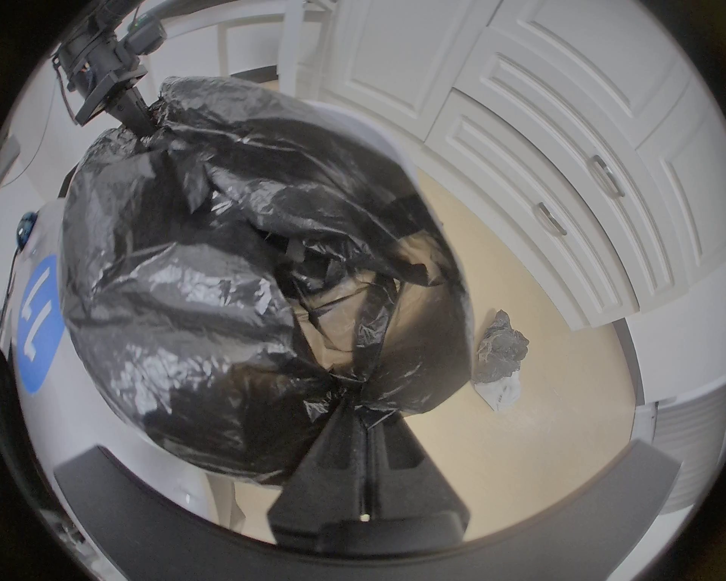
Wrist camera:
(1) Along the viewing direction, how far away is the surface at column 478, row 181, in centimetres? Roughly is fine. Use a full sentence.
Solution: From where the picture was taken, the surface at column 478, row 181 is about 45 cm away.
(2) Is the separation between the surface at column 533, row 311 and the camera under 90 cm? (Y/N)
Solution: Y
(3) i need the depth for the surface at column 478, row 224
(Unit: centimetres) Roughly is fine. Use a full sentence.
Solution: The distance from the camera to the surface at column 478, row 224 is 52 cm.
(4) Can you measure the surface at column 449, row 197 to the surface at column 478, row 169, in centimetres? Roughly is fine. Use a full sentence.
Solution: Taking depth into account, the surface at column 449, row 197 and the surface at column 478, row 169 are 12 cm apart.
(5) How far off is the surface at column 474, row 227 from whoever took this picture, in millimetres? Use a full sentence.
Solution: In camera coordinates, the surface at column 474, row 227 has a depth of 506 mm.
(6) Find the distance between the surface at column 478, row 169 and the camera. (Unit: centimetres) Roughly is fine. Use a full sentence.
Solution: The range from the camera to the surface at column 478, row 169 is 42 cm.
